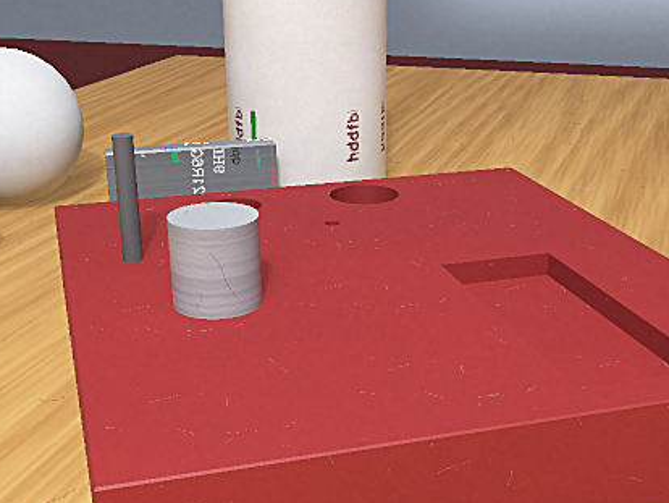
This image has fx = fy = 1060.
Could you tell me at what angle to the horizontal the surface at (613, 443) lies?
About 90 deg.
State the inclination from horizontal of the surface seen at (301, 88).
About 90 deg.
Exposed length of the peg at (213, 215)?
About 2.4 centimetres.
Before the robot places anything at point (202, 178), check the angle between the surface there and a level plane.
About 90 deg.
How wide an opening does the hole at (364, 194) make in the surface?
About 2.4 centimetres.
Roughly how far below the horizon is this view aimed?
About 19 deg.
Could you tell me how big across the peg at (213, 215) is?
About 2.3 centimetres.
